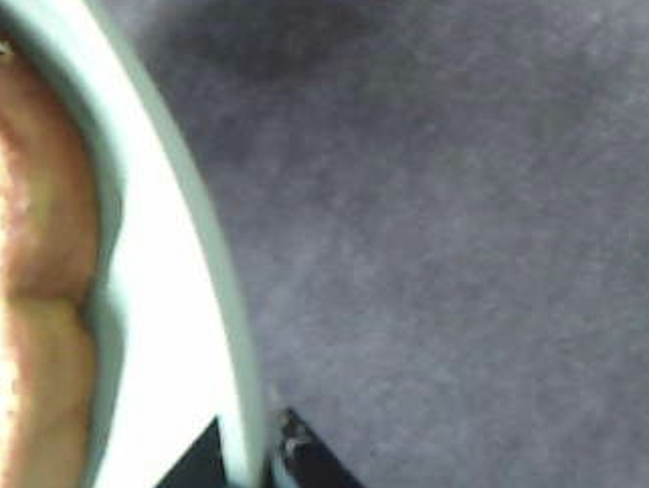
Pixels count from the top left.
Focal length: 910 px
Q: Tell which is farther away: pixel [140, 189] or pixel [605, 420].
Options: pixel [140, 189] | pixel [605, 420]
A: pixel [605, 420]
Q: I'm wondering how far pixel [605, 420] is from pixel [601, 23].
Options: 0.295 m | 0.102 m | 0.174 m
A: 0.102 m
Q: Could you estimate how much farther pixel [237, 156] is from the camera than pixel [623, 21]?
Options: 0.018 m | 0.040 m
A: 0.040 m
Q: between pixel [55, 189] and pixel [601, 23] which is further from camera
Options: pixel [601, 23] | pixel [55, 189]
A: pixel [601, 23]
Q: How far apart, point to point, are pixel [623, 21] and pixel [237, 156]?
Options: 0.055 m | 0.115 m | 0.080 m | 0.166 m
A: 0.115 m
